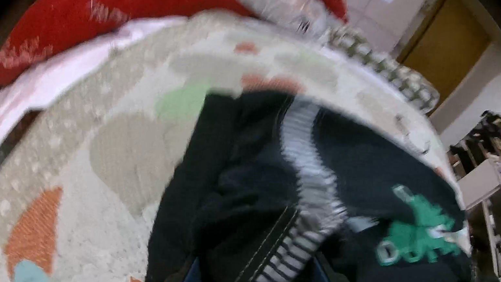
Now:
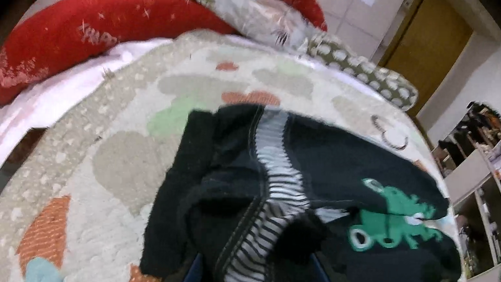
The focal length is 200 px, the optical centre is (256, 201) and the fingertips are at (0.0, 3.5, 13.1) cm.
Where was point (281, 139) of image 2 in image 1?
[311, 135]
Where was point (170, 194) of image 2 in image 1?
[179, 192]
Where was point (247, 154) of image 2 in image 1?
[272, 149]
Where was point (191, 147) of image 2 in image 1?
[207, 137]
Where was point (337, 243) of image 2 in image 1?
[363, 255]
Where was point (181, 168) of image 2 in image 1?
[194, 161]
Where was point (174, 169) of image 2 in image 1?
[185, 162]
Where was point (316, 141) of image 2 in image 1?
[344, 139]
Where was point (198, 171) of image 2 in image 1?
[215, 166]
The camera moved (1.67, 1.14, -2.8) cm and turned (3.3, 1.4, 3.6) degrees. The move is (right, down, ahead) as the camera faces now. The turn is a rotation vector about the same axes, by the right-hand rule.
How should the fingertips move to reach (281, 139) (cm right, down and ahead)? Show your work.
In image 1: (311, 135)
Lens distortion: small
Corrected for the turn = (311, 135) rotated by (-3.3, -1.4, -3.6) degrees = (301, 145)
Shift in x = 301 - 281 = 20 px
Pixels from centre = 301 - 256 = 45 px
Depth = (focal length · move right - pixels from centre · move ahead) / shift = (200 · 1.67 - 45 · (-2.8)) / 20 = (334 - (-126)) / 20 = 460 / 20 = 23.0 cm
Right of the camera ≈ 3.0 cm
Down from the camera ≈ -7.5 cm
Offset = (right, down, depth) - fingertips = (3.0, -7.5, 23.0) - (0.0, 3.5, 13.1) = (3.0, -11.0, 9.9) cm
Between the fingers? no
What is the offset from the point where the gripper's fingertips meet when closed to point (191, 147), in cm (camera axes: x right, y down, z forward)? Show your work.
In image 1: (207, 137)
Lens distortion: small
Corrected for the turn = (207, 137) rotated by (-3.3, -1.4, -3.6) degrees = (199, 152)
Shift in x = 199 - 191 = 8 px, too small to triangulate
Depth by eye ≈ 17.3 cm
Right of the camera ≈ -6.0 cm
Down from the camera ≈ -5.0 cm
Offset = (right, down, depth) - fingertips = (-6.0, -5.0, 17.3) - (0.0, 3.5, 13.1) = (-6.0, -8.5, 4.2) cm
Between the fingers? no
